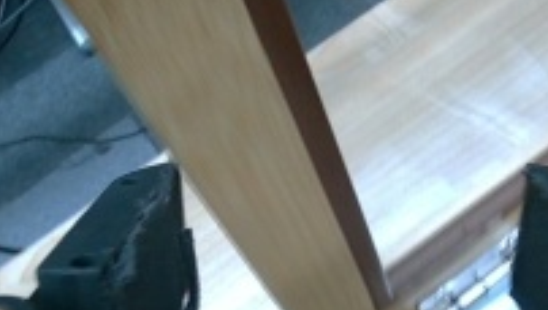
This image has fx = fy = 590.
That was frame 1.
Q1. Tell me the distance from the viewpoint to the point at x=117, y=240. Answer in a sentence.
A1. Seen from the camera, the point at x=117, y=240 lies at a depth of 0.083 m.

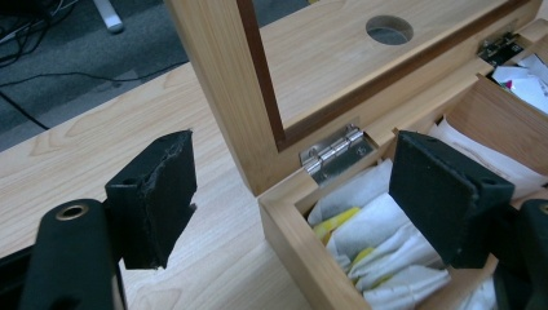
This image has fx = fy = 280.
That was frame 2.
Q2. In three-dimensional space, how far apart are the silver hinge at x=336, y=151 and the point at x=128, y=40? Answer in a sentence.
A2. As the crow flies, the silver hinge at x=336, y=151 to the point at x=128, y=40 is 1.447 m.

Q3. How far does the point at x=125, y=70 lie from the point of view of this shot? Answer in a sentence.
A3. Seen from the camera, the point at x=125, y=70 lies at a depth of 1.196 m.

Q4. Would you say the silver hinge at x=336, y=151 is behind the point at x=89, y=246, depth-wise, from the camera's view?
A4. Yes

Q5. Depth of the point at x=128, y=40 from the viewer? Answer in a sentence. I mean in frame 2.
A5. Seen from the camera, the point at x=128, y=40 lies at a depth of 1.290 m.

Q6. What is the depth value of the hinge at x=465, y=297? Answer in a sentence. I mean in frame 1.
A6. The image puts the hinge at x=465, y=297 at a depth of 0.147 m.

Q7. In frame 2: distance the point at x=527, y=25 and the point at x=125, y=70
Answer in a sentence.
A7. The segment joining the point at x=527, y=25 and the point at x=125, y=70 has a length of 1.319 m.

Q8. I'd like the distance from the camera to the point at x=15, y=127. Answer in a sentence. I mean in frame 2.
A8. The distance between the lens and the point at x=15, y=127 is 1.055 m.

